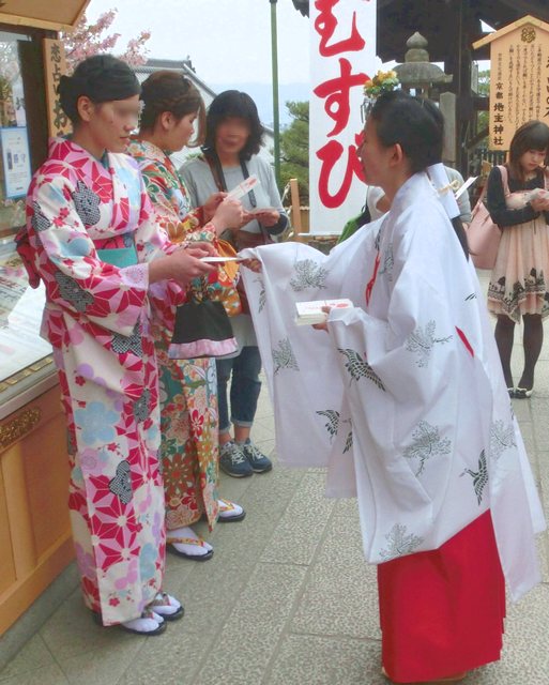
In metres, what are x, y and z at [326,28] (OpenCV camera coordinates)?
(0.38, -2.30, 5.60)

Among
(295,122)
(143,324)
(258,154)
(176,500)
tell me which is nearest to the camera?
(143,324)

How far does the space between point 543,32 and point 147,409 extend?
23.9 feet

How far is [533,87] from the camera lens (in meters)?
8.31

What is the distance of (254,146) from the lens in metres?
3.87

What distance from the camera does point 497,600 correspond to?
241 cm

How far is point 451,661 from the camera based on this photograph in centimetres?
238

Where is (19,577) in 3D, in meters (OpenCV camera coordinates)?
(-0.94, 0.87, 2.81)

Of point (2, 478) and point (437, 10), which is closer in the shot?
point (2, 478)

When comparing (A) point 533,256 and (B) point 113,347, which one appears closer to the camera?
(B) point 113,347

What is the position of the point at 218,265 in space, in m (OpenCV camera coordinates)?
(-0.21, -0.29, 2.85)

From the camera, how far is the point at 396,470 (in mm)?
2213

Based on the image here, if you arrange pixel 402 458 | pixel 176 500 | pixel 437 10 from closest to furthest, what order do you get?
pixel 402 458, pixel 176 500, pixel 437 10

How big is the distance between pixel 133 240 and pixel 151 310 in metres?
0.31

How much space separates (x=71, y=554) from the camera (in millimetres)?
3186

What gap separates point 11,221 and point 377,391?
1.81 m

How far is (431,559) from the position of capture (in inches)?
91.0

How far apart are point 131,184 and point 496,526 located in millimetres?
1649

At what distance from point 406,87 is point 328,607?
739 centimetres

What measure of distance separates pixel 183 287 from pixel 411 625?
1.40 metres

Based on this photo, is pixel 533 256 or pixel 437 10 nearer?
pixel 533 256

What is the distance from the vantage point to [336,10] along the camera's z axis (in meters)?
5.56

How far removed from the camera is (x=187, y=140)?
11.0 ft
